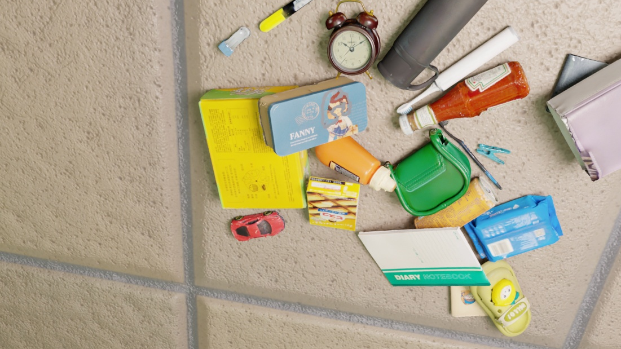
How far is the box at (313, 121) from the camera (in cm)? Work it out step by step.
Edge pixels: (262, 129), (367, 102)
Actual size parallel to the image plane: about 16.8 cm
Apparent size = sqrt((367 - 262)^2 + (129 - 102)^2) = 108 px
Focal length: about 520 px
Distance = focal length * actual size / apparent size = 520 * 16.8 / 108 = 80.9 cm
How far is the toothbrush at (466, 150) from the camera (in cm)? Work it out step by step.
Edge pixels: (441, 121), (498, 188)
Actual size parallel to the image plane: about 14.9 cm
Apparent size = sqrt((498 - 441)^2 + (188 - 121)^2) = 88 px
Distance = focal length * actual size / apparent size = 520 * 14.9 / 88 = 88.0 cm
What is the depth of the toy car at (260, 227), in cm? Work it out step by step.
Edge pixels: (230, 230), (284, 220)
Actual size parallel to the image plane: about 10.5 cm
Apparent size = sqrt((284 - 230)^2 + (230 - 220)^2) = 55 px
Distance = focal length * actual size / apparent size = 520 * 10.5 / 55 = 99.3 cm
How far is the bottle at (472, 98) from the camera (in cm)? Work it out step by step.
Edge pixels: (399, 124), (525, 75)
Actual size parallel to the image plane: about 21.4 cm
Apparent size = sqrt((525 - 399)^2 + (124 - 75)^2) = 135 px
Distance = focal length * actual size / apparent size = 520 * 21.4 / 135 = 82.4 cm
